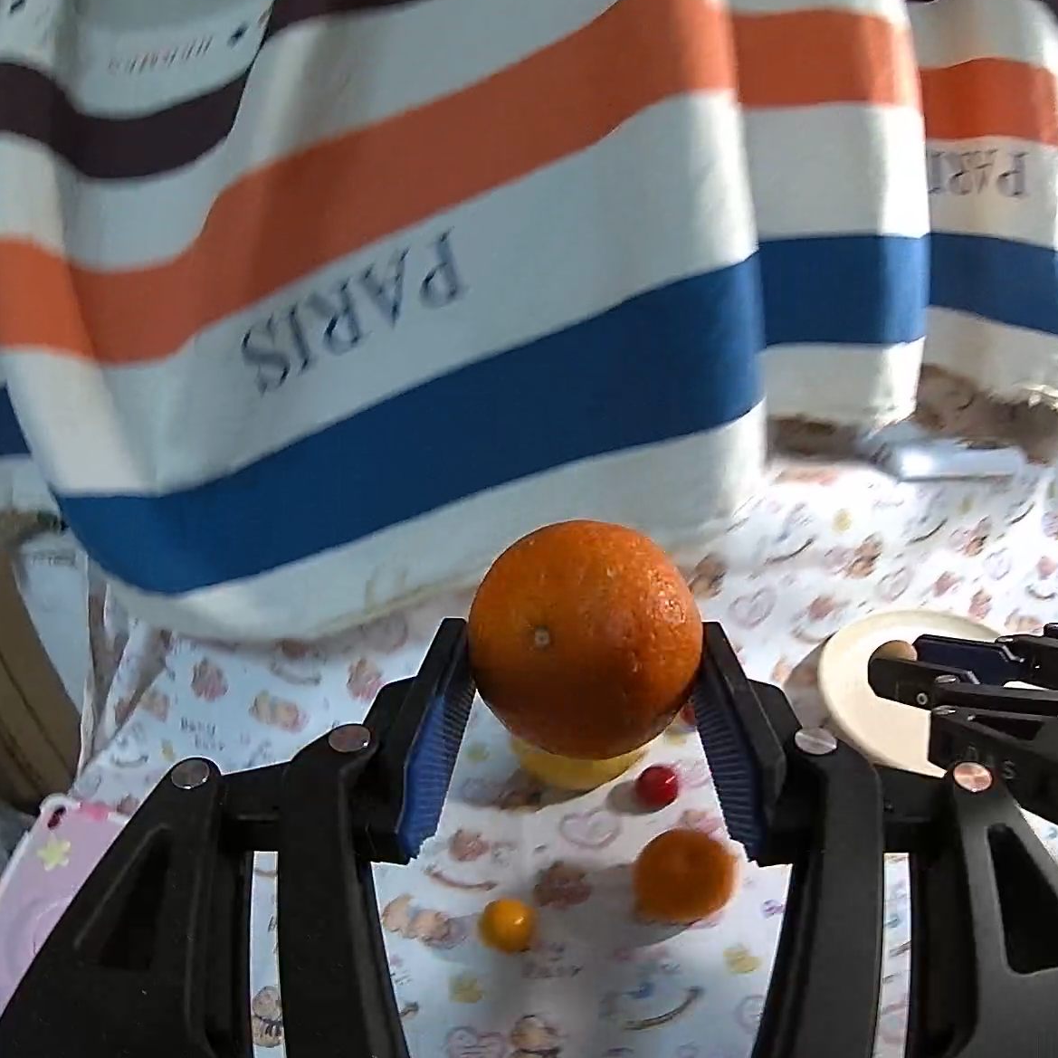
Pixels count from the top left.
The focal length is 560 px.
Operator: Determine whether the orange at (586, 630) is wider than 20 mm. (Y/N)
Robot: Y
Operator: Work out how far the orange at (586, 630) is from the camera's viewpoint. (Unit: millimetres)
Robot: 95
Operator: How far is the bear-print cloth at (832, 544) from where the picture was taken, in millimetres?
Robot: 373
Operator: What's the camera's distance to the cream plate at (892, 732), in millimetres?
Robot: 305
